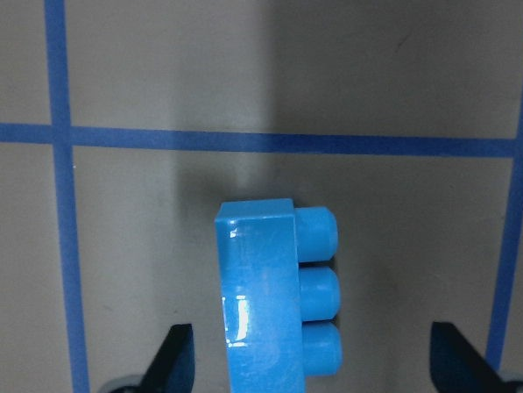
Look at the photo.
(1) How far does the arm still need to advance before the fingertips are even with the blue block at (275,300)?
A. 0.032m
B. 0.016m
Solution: A.
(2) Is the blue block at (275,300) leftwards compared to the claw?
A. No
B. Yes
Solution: B.
